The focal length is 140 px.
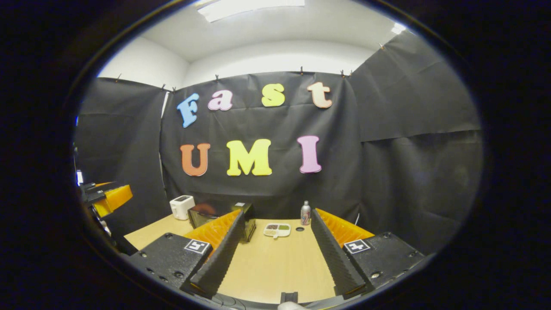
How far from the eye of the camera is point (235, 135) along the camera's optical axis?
1.10 m

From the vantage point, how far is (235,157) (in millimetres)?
1089

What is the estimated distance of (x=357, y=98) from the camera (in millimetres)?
1007

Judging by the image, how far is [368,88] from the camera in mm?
810

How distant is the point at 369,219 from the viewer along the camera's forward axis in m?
0.80

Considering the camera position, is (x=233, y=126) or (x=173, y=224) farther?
(x=233, y=126)

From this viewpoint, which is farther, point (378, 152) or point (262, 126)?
point (262, 126)

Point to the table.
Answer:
(275, 267)

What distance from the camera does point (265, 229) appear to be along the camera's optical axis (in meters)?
0.74

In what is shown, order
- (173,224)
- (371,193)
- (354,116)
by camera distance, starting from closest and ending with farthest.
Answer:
(173,224)
(371,193)
(354,116)

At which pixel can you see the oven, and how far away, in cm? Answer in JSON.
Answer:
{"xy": [206, 215], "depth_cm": 61.2}

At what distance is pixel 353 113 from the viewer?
1067 millimetres

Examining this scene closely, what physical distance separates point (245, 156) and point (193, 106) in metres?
0.72

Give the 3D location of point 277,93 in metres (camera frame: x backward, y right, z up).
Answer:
(-1.130, 0.017, 0.668)

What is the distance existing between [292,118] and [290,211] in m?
0.87

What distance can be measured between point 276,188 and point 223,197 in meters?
0.44

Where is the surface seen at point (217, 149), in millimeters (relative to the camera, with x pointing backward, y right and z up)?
(-1050, -475, 81)

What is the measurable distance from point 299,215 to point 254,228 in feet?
1.43

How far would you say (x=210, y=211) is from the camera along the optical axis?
2.170 ft
